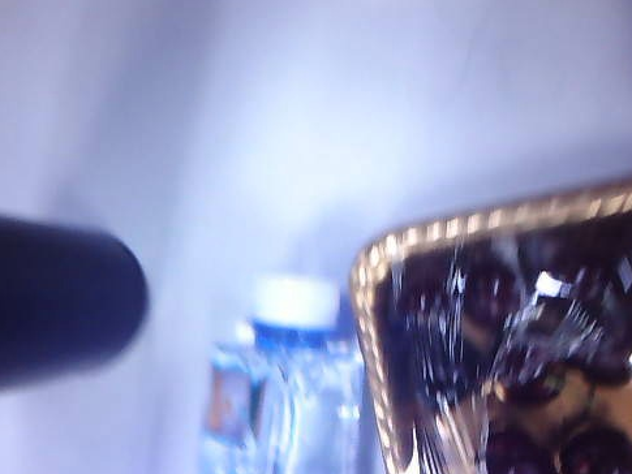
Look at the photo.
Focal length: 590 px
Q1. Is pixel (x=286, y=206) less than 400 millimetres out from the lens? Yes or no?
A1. Yes.

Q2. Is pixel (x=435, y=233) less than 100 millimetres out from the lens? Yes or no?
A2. No.

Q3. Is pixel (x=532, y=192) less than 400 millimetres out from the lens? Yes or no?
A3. Yes.

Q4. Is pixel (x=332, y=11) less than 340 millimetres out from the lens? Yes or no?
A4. Yes.

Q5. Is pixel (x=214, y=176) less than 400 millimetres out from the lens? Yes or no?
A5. Yes.

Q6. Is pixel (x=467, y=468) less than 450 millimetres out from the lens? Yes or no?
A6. Yes.

